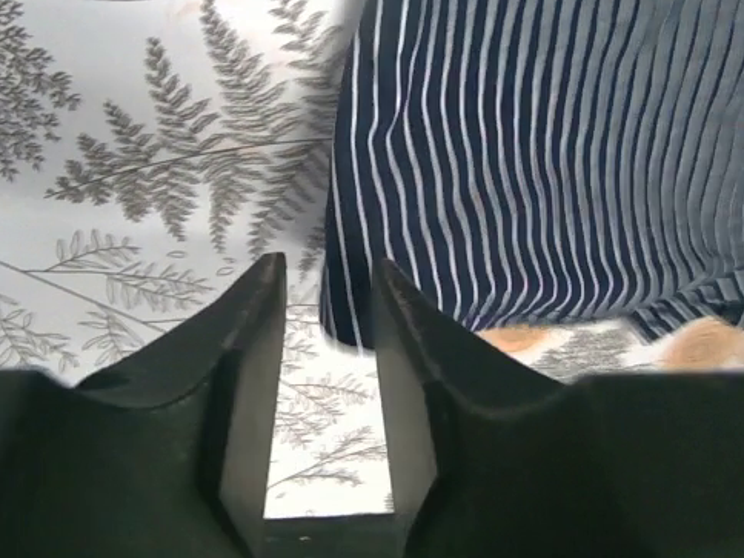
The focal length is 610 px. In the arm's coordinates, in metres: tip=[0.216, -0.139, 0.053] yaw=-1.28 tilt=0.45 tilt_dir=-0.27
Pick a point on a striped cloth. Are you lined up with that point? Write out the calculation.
Striped cloth: pixel (587, 111)
Going straight down, the gripper lands at: (293, 191)
Gap right in the picture ≈ 0.096 m
Gap up in the picture ≈ 0.019 m
Picture right, in the arm's axes = (cos(yaw), sin(yaw)) = (cos(-1.28), sin(-1.28)) = (0.287, -0.958)
Picture up, in the arm's axes = (-sin(yaw), cos(yaw)) = (0.958, 0.287)
Move = gap right × picture right + gap up × picture up = 0.096 × (0.287, -0.958) + 0.019 × (0.958, 0.287) = (0.046, -0.087) m
Goal = tip + move = (0.216, -0.139) + (0.046, -0.087) = (0.262, -0.226) m
Distance to move = √(0.046² + (-0.087)²) = 0.098 m
Lined up (within 0.02 m)? 0.098 ≥ 0.02, so no
